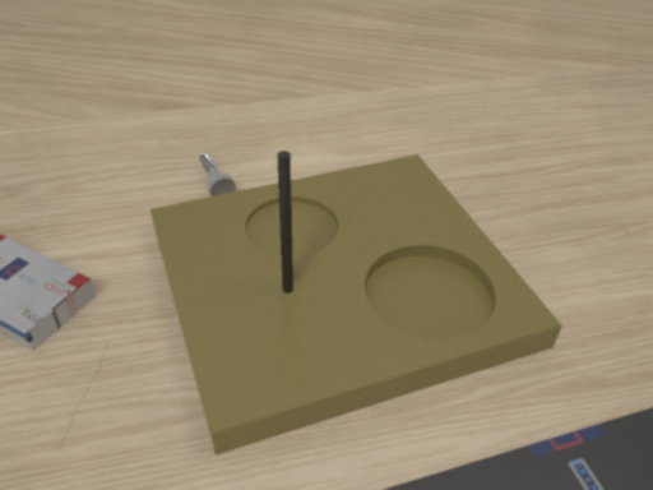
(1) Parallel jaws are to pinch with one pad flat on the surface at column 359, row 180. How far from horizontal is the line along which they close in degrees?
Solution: 90
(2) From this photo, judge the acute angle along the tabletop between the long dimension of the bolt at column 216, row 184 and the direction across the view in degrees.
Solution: 65
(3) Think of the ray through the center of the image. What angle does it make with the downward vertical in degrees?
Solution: 48
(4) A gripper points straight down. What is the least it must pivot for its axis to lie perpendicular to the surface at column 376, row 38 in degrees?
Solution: 0
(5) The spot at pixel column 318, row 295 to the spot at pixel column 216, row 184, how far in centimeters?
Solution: 9.5
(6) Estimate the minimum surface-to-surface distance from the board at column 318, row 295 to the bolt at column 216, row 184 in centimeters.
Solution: 1.2
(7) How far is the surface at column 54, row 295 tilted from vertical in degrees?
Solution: 89
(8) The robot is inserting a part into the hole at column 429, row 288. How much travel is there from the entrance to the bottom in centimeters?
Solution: 0.7
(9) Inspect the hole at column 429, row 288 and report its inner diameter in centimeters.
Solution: 5.5
